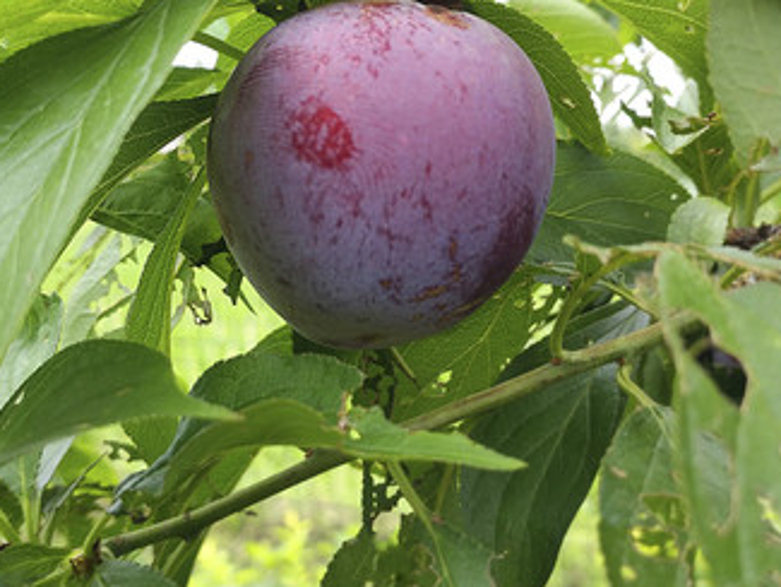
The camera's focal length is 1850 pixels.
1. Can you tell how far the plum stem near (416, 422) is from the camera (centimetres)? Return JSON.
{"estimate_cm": 29.0}
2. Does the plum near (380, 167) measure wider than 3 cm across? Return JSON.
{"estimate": true}
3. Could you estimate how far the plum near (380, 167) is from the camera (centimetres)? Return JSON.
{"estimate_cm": 25.9}
